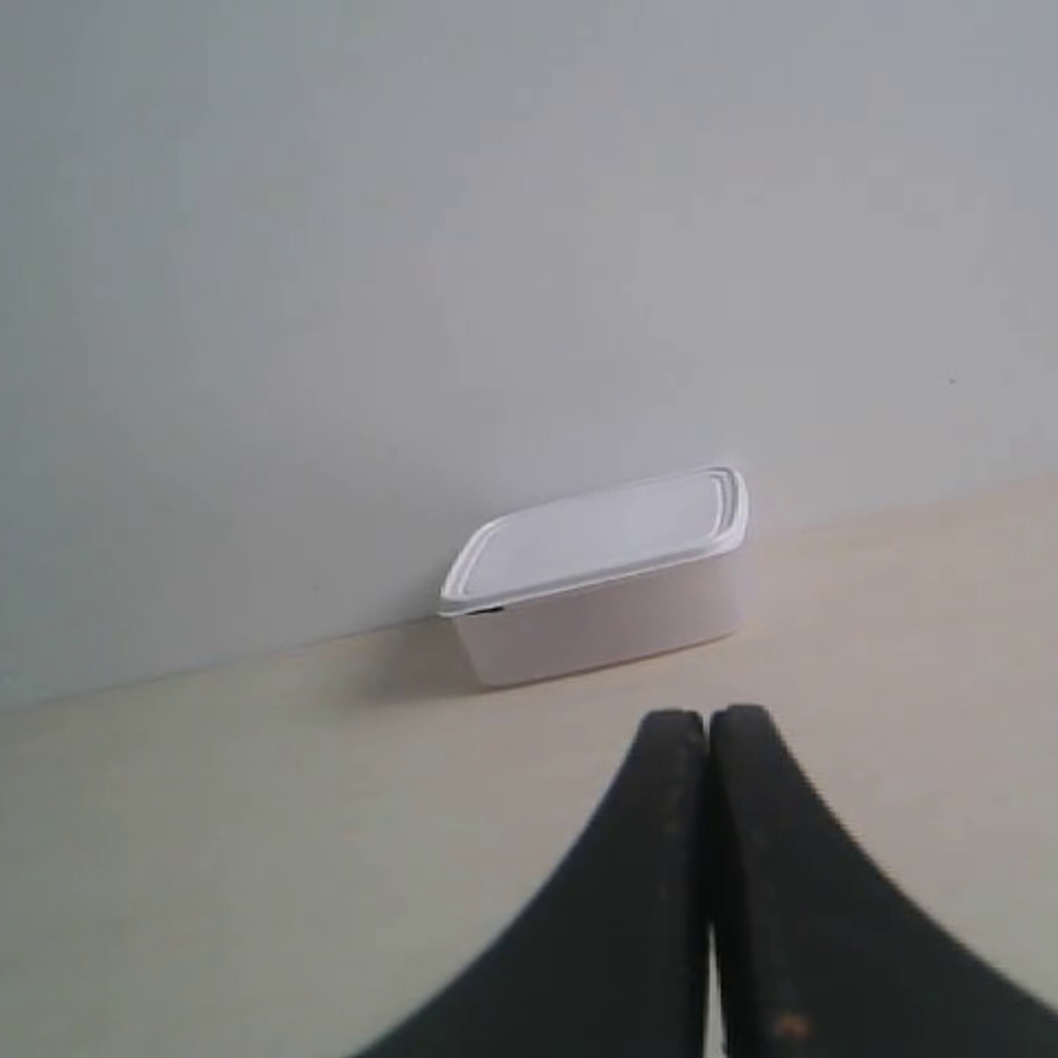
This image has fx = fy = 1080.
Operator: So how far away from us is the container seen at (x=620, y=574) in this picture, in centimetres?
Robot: around 61.4 centimetres
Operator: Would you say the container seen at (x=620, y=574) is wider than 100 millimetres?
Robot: yes
